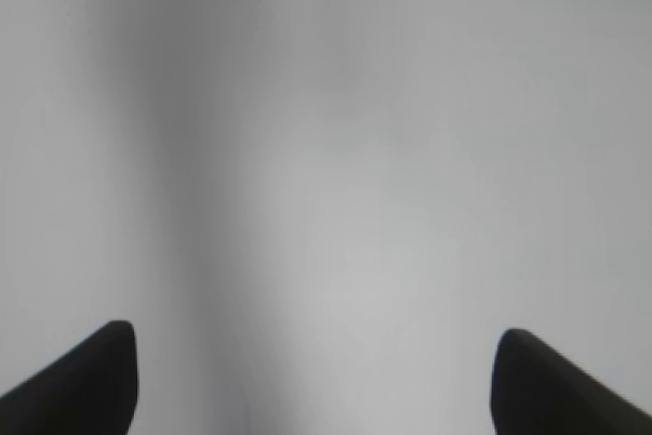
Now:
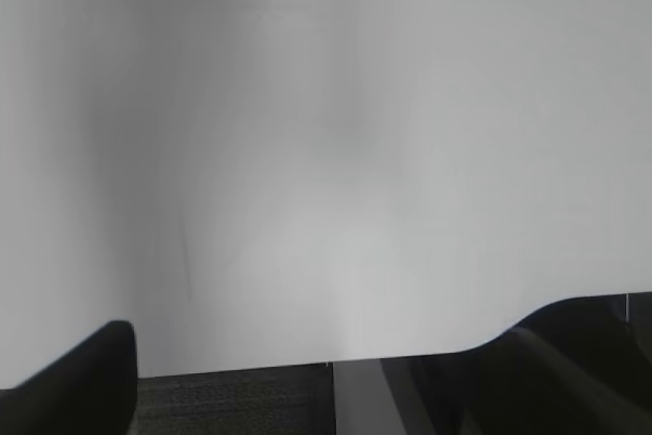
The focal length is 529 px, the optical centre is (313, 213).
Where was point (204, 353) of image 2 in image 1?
out of view
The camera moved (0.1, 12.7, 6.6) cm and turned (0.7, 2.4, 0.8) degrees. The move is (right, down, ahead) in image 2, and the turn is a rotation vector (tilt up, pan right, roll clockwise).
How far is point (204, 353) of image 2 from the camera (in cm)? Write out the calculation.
In image 1: out of view, so can't triangulate
Estimated depth ≈ 30.7 cm
